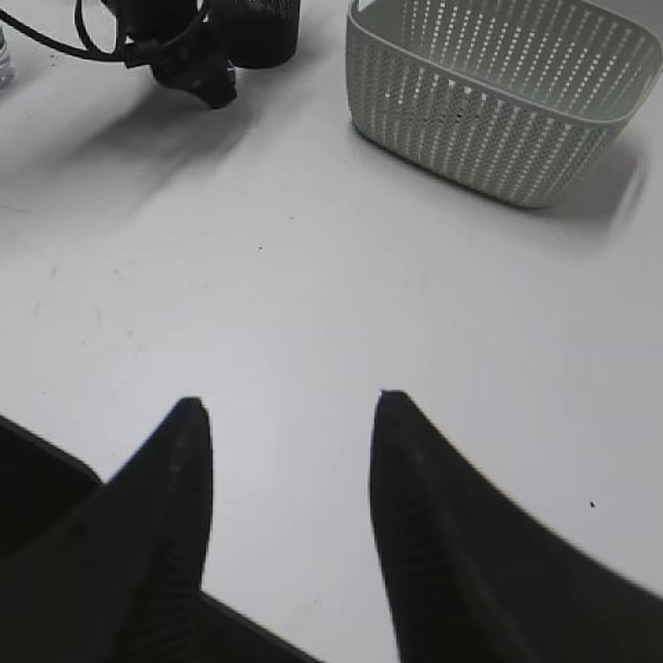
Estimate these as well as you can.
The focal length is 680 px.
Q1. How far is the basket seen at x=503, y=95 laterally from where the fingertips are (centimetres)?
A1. 13.6 cm right.

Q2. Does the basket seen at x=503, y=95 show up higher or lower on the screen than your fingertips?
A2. Higher.

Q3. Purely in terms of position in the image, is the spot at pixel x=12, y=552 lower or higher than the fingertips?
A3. Lower.

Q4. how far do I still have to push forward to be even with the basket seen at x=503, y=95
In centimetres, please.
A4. 33.8 cm.

